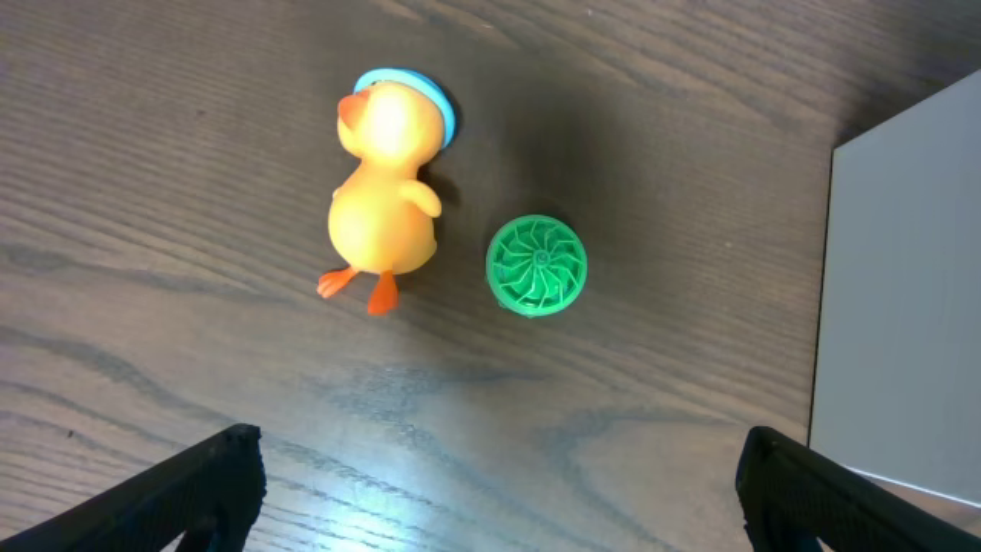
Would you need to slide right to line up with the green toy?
yes
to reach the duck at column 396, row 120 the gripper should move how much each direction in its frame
To touch the duck, the robot must shift its gripper 46 mm to the left, 35 mm up and 174 mm forward.
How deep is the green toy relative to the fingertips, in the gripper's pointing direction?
The green toy lies ahead of the gripper tips, along the gripper axis, by 158 mm.
